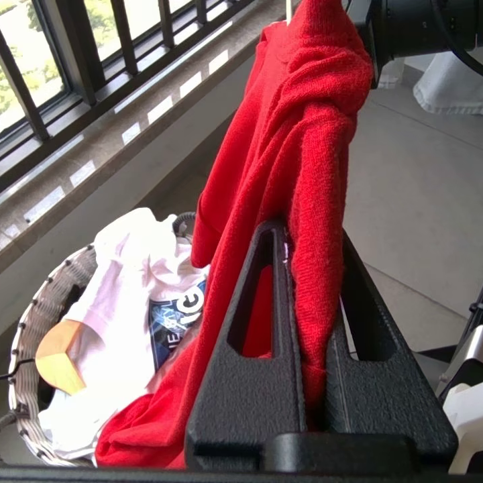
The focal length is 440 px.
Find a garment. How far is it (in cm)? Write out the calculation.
Position in the image: (138, 307)
Opposite edges: (78, 457), (171, 215)
Size in the image = sqrt((171 - 78)**2 + (457 - 215)**2) = 259 px
Real size ~ 37.7 cm
Distance = focal length * real size / size in the image = 440 * 37.7 / 259 = 64.0 cm
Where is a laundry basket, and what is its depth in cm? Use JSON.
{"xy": [69, 276], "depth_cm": 72.1}
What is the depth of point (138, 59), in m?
1.027
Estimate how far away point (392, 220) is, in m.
1.223
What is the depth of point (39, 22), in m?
0.822
